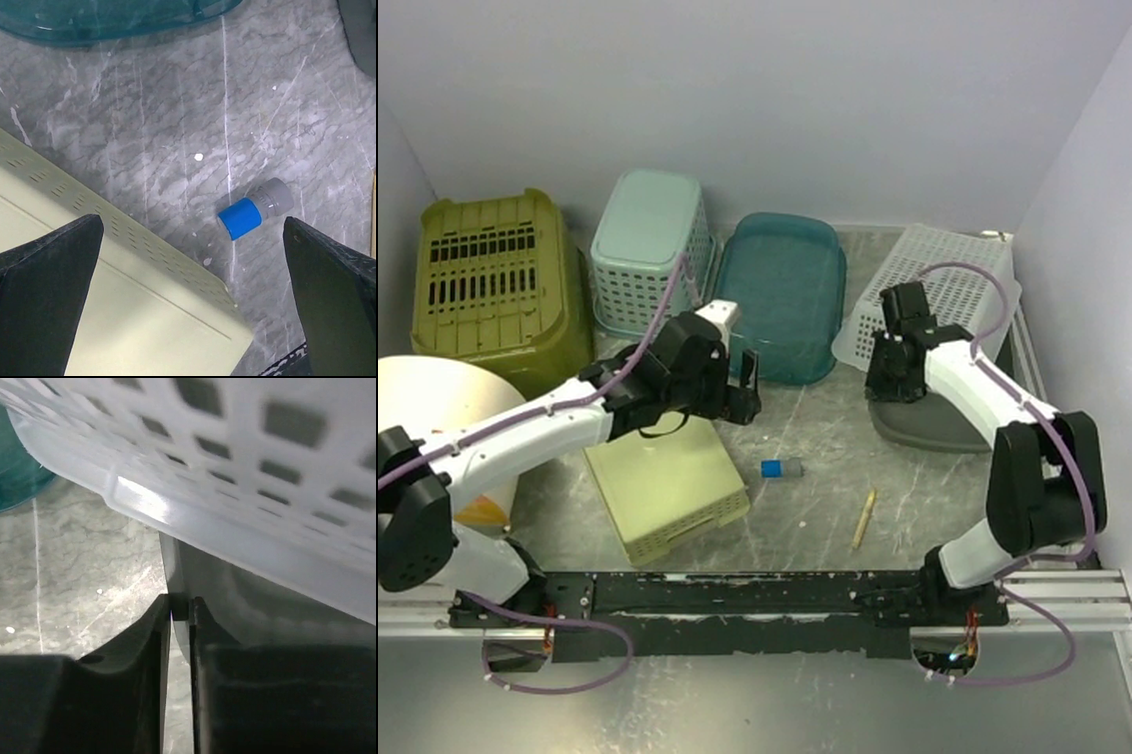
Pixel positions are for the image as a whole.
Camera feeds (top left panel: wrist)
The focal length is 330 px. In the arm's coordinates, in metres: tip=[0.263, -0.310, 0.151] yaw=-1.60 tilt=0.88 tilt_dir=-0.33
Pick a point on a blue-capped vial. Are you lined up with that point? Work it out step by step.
Blue-capped vial: at (255, 209)
Where the gripper would land, going straight down: (153, 200)
Gap right in the image ≈ 0.083 m
Gap up in the image ≈ -0.008 m
Image right, in the arm's axes = (cos(yaw), sin(yaw)) = (cos(-1.60), sin(-1.60)) = (-0.029, -1.000)
Image up, in the arm's axes = (-sin(yaw), cos(yaw)) = (1.000, -0.029)
Move = gap right × image right + gap up × image up = 0.083 × (-0.029, -1.000) + (-0.008) × (1.000, -0.029) = (-0.010, -0.083) m
Goal = tip + move = (0.263, -0.310) + (-0.010, -0.083) = (0.253, -0.393) m
Length of the move = √((-0.010)² + (-0.083)²) = 0.084 m
Lined up (within 0.02 m)? 0.084 ≥ 0.02, so no
